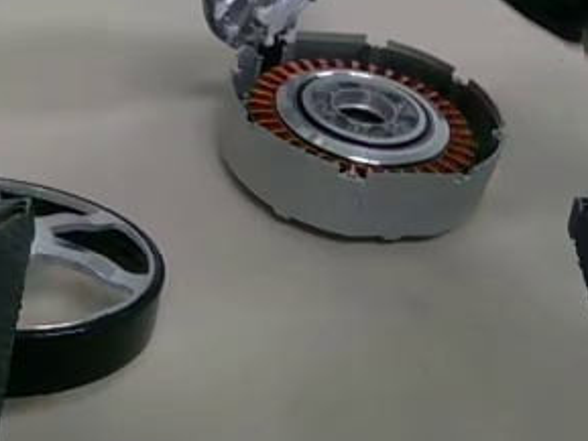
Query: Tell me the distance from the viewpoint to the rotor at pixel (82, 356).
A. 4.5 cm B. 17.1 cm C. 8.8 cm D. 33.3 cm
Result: B
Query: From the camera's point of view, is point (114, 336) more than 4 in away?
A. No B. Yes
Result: B
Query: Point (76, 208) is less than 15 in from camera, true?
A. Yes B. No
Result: A
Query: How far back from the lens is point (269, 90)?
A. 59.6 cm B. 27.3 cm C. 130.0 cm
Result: B
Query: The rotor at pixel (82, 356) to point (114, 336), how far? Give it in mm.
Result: 8 mm.
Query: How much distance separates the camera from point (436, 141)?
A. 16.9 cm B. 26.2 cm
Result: B
